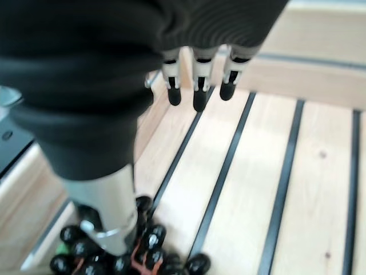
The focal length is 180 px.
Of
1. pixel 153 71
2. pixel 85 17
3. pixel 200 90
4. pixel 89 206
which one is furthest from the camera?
pixel 200 90

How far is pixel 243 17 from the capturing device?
0.194 feet

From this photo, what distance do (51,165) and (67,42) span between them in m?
0.047

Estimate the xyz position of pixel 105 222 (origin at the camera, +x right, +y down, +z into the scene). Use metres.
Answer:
(-0.035, 0.038, 0.090)

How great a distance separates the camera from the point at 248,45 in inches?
3.15

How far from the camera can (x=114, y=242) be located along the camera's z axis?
10.0 centimetres

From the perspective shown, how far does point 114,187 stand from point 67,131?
1.34 inches

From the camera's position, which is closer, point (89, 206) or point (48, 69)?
point (48, 69)

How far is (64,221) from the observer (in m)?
0.207

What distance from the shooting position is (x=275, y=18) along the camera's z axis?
0.211 ft

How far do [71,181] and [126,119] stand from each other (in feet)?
0.120

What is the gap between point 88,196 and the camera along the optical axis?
0.078 m

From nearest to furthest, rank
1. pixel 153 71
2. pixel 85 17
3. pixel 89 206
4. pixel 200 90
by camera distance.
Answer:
pixel 85 17
pixel 153 71
pixel 89 206
pixel 200 90

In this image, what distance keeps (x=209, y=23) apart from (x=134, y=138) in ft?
0.158

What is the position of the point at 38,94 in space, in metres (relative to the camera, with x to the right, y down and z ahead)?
(-0.036, -0.014, 0.048)

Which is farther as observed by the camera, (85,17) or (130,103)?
(130,103)

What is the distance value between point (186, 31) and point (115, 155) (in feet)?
0.166

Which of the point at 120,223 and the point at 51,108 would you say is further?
the point at 120,223

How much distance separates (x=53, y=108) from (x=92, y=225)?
0.199ft

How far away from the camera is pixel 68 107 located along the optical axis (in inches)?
2.04

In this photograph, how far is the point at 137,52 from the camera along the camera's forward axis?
0.049 metres

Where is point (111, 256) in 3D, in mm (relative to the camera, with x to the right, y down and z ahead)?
(-60, 103, 169)

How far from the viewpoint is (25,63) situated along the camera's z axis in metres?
0.042
